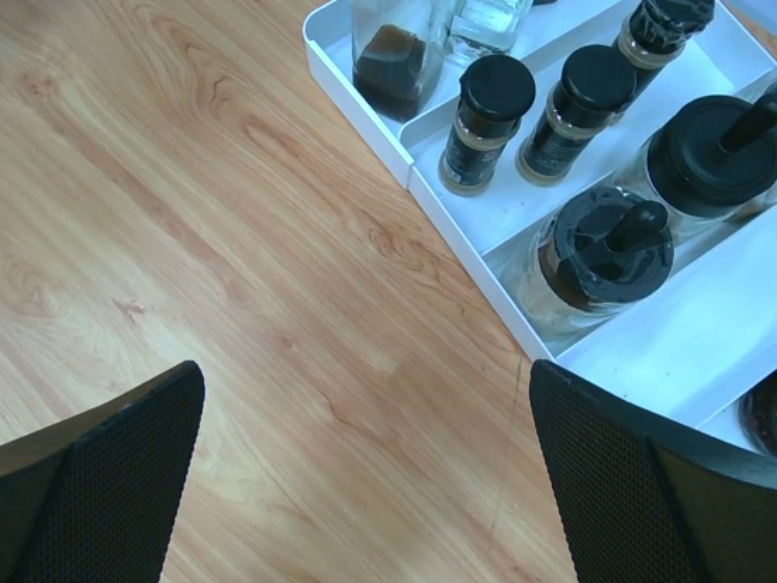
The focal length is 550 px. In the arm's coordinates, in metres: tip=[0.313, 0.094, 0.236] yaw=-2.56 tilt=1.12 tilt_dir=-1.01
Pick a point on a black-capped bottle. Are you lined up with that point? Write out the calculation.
Black-capped bottle: pixel (497, 96)
Spot straight below the gripper: (357, 420)
Error right in the picture: about 0.073 m
Error up in the picture: about 0.166 m
Picture right, in the arm's axes = (cos(yaw), sin(yaw)) = (cos(-2.56), sin(-2.56)) = (-0.836, -0.549)
Picture up, in the arm's axes = (-sin(yaw), cos(yaw)) = (0.549, -0.836)
Move = error right * picture right + error up * picture up = 0.073 * (-0.836, -0.549) + 0.166 * (0.549, -0.836) = (0.030, -0.179) m
Target = tip + move = (0.313, 0.094) + (0.030, -0.179) = (0.343, -0.085) m
Length of the move = sqrt(0.030^2 + (-0.179)^2) = 0.181 m
Lined up (within 0.02 m)? 0.181 >= 0.02, so no
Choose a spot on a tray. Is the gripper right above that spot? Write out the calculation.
Tray: pixel (741, 306)
Spot straight below the gripper: (357, 420)
Error right in the picture: about 0.268 m
Error up in the picture: about 0.076 m
Picture right, in the arm's axes = (cos(yaw), sin(yaw)) = (cos(-2.56), sin(-2.56)) = (-0.836, -0.549)
Picture up, in the arm's axes = (-sin(yaw), cos(yaw)) = (0.549, -0.836)
Move = error right * picture right + error up * picture up = 0.268 * (-0.836, -0.549) + 0.076 * (0.549, -0.836) = (-0.182, -0.211) m
Target = tip + move = (0.313, 0.094) + (-0.182, -0.211) = (0.131, -0.117) m
Length of the move = sqrt((-0.182)^2 + (-0.211)^2) = 0.279 m
Lined up (within 0.02 m)? 0.279 >= 0.02, so no
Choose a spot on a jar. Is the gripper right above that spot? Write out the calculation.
Jar: pixel (600, 254)
Spot straight below the gripper: (357, 420)
Error right in the picture: about 0.118 m
Error up in the picture: about 0.074 m
Picture right, in the arm's axes = (cos(yaw), sin(yaw)) = (cos(-2.56), sin(-2.56)) = (-0.836, -0.549)
Picture up, in the arm's axes = (-sin(yaw), cos(yaw)) = (0.549, -0.836)
Move = error right * picture right + error up * picture up = 0.118 * (-0.836, -0.549) + 0.074 * (0.549, -0.836) = (-0.058, -0.127) m
Target = tip + move = (0.313, 0.094) + (-0.058, -0.127) = (0.255, -0.033) m
Length of the move = sqrt((-0.058)^2 + (-0.127)^2) = 0.140 m
Lined up (within 0.02 m)? 0.140 >= 0.02, so no
